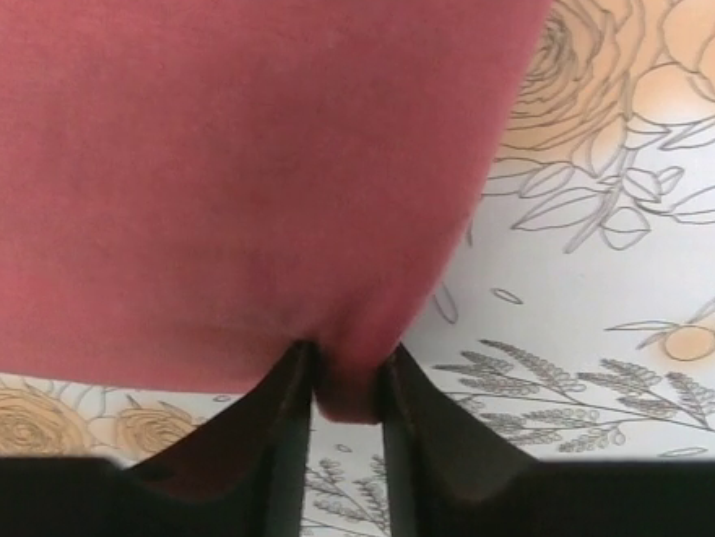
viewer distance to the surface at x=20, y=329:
13.4 centimetres
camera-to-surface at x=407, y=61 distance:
10.0 centimetres
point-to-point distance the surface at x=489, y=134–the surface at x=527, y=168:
1.4 centimetres
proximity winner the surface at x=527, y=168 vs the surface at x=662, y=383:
The surface at x=527, y=168
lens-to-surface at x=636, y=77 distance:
10.8 centimetres
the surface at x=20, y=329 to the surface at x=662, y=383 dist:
14.4 centimetres
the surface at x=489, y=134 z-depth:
11.1 centimetres
